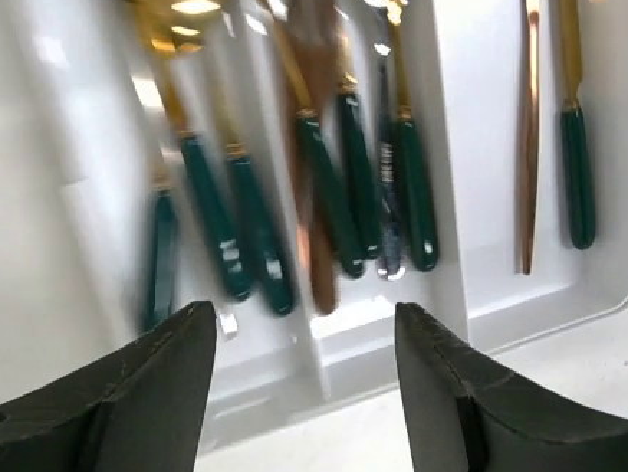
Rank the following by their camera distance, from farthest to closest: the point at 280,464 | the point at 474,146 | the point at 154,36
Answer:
1. the point at 280,464
2. the point at 474,146
3. the point at 154,36

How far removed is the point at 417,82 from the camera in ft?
0.867

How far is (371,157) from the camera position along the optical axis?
0.914 feet

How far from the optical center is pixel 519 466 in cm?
5.5

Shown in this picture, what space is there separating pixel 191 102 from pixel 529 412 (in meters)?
0.207

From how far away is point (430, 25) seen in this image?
24.6cm

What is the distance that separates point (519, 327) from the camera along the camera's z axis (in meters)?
0.308

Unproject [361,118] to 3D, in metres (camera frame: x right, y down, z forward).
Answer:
(0.023, -0.055, 0.268)

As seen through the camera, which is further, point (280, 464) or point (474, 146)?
point (280, 464)

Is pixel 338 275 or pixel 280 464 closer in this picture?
pixel 338 275

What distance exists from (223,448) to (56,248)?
118 millimetres

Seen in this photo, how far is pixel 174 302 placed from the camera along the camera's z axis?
10.48 inches

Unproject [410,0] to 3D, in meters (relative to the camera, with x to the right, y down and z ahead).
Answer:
(0.043, -0.104, 0.251)

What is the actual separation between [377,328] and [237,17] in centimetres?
17.1

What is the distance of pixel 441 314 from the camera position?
1.016ft

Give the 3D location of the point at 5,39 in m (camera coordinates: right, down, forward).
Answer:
(-0.125, -0.079, 0.230)

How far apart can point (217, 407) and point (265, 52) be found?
0.174 m

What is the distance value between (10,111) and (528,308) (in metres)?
0.281

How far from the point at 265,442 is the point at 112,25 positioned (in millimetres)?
223

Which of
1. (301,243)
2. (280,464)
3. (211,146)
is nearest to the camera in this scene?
(211,146)

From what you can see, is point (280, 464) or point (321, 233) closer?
point (321, 233)

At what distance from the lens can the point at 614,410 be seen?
38.4cm

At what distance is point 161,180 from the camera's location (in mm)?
247
